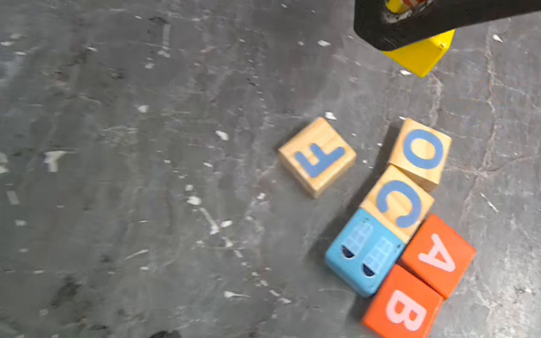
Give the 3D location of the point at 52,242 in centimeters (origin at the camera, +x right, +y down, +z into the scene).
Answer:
(-9.6, 3.1, 23.2)

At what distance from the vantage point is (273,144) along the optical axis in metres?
0.244

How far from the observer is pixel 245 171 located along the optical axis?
239 millimetres

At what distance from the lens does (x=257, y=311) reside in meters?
0.213

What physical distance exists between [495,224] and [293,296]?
0.386 feet

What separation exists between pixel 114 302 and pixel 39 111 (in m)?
0.107

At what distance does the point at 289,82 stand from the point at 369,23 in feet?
0.407

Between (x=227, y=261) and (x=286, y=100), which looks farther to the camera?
(x=286, y=100)

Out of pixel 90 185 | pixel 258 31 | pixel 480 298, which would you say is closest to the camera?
pixel 480 298

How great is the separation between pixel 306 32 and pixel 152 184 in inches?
4.96

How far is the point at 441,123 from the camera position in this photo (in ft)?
0.796

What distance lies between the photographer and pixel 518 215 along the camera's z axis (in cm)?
21.8

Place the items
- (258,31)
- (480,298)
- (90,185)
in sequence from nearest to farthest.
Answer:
(480,298), (90,185), (258,31)

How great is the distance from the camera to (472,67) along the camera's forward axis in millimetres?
256

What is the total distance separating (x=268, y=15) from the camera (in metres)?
0.277

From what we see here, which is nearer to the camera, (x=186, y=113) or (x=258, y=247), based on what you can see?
(x=258, y=247)

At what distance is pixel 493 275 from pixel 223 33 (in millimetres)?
212

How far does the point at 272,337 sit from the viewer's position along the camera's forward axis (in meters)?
0.209

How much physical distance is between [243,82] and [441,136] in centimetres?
12.2

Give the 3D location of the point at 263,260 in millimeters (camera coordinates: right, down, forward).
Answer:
(-1, 42, 221)

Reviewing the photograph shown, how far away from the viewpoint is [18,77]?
267 millimetres

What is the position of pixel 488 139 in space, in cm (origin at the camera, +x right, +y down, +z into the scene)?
(13.6, -1.6, 23.6)
